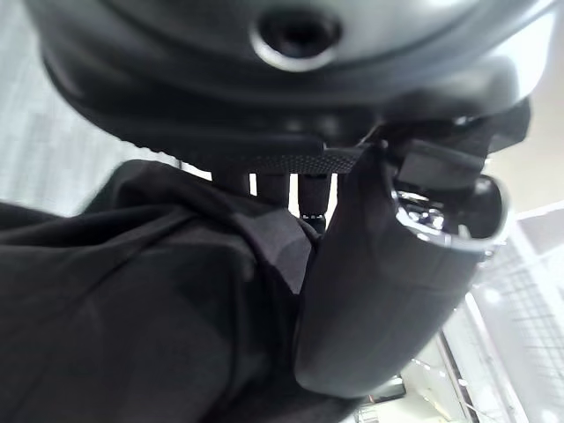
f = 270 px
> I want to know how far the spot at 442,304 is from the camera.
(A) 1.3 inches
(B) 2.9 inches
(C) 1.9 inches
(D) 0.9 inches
B
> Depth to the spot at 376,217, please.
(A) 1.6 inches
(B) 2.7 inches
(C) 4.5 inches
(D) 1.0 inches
B
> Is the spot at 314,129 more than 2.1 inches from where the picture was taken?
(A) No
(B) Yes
B
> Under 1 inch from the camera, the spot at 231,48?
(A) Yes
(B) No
B
